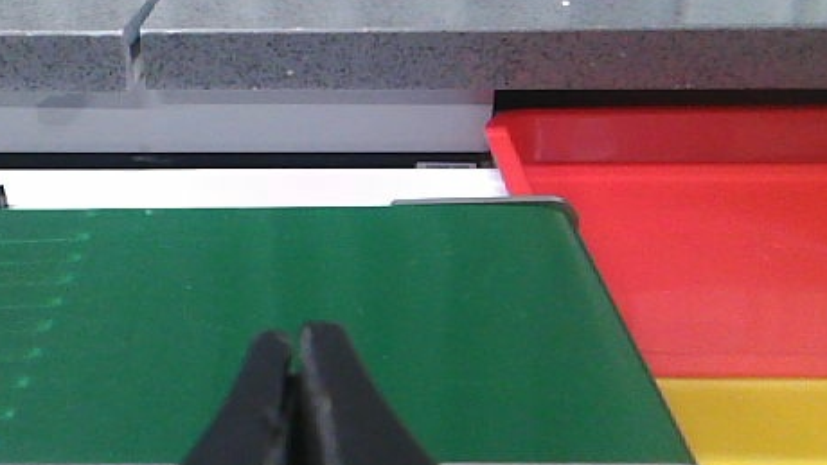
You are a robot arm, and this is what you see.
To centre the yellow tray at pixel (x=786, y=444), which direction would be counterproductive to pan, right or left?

Left

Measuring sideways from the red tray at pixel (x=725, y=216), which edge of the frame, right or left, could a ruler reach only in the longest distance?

Left

